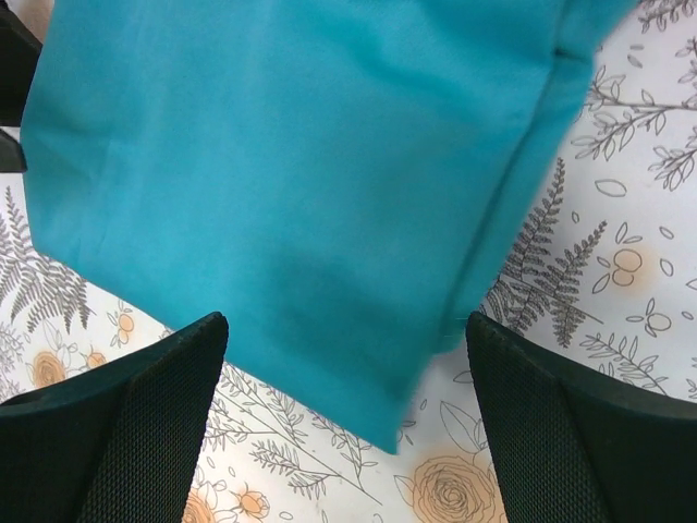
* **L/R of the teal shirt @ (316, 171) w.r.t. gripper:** left
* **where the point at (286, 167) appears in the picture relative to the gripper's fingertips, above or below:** above
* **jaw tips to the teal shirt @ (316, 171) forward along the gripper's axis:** 6.6 centimetres
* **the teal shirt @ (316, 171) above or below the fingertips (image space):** above
